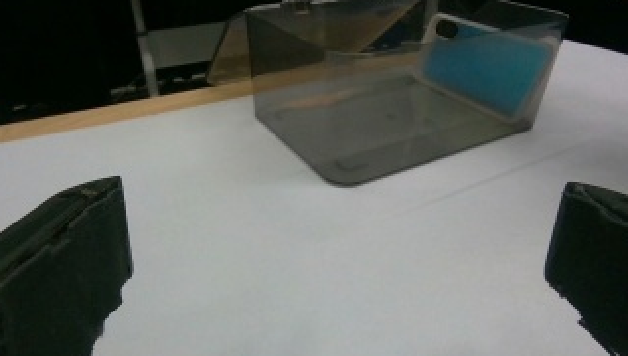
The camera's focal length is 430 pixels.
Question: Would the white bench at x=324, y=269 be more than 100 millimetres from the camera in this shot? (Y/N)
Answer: Y

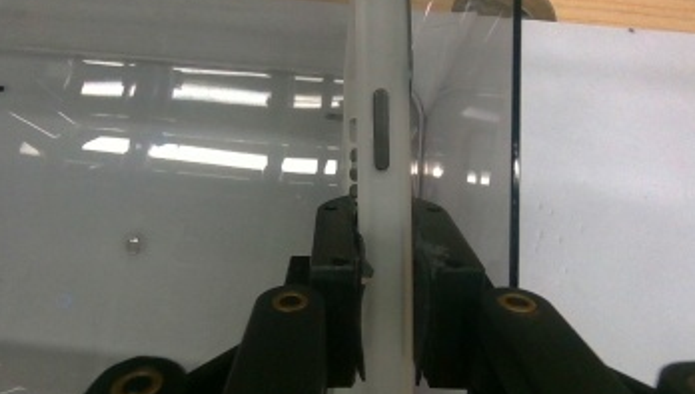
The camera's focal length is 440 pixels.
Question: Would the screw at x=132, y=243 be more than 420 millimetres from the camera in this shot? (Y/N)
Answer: N

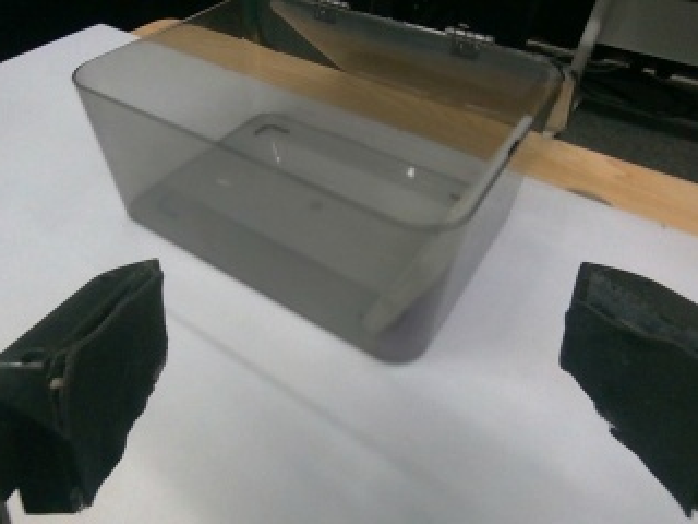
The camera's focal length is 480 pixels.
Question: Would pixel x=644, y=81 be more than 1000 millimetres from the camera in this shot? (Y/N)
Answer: Y

